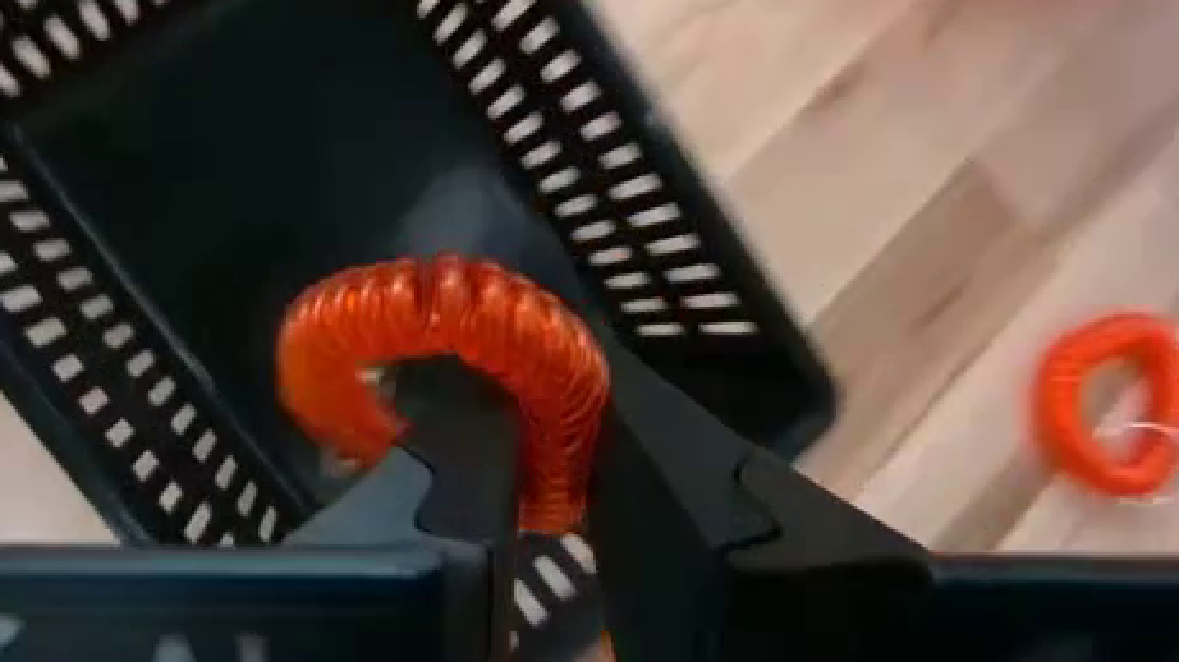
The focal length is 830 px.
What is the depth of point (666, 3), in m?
0.211
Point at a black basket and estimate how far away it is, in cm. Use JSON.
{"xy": [231, 75], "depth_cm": 18.2}
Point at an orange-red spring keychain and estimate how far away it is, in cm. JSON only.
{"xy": [1129, 336], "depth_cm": 23.6}
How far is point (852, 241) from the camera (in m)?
0.223
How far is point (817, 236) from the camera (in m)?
0.220
